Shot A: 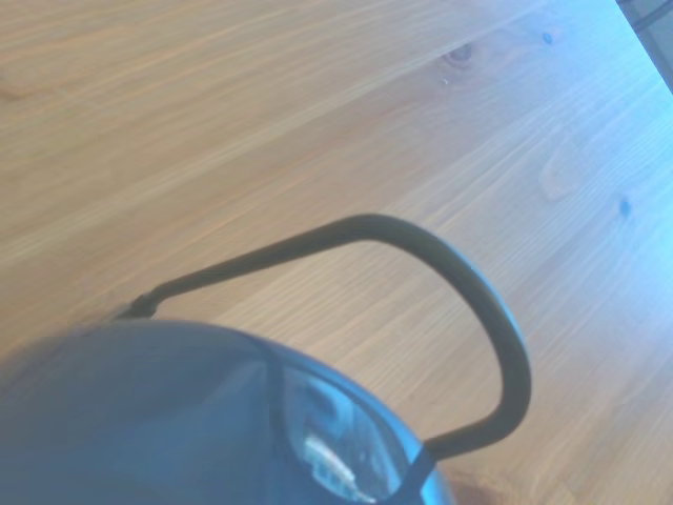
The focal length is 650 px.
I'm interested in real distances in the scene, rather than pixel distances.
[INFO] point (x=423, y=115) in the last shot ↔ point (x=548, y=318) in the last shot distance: 109 mm
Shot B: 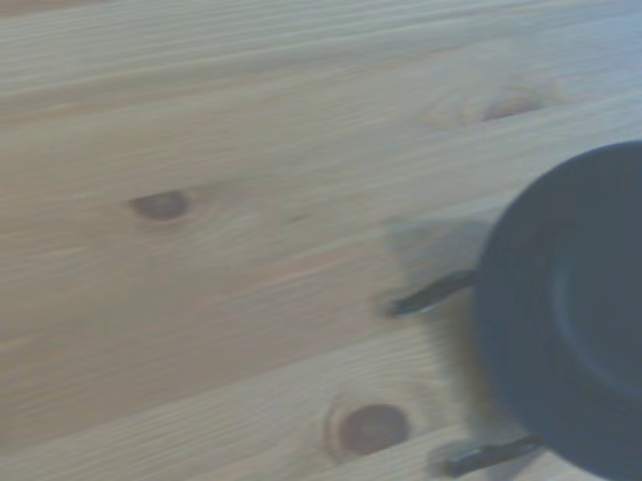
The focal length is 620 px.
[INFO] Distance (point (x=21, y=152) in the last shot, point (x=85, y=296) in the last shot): 74 mm
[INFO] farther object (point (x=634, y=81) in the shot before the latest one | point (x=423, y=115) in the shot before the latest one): point (x=634, y=81) in the shot before the latest one
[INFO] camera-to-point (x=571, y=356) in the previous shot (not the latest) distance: 299 mm
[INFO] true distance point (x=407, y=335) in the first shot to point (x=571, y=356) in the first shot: 91 mm
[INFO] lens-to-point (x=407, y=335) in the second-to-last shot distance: 257 mm
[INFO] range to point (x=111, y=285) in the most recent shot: 269 mm
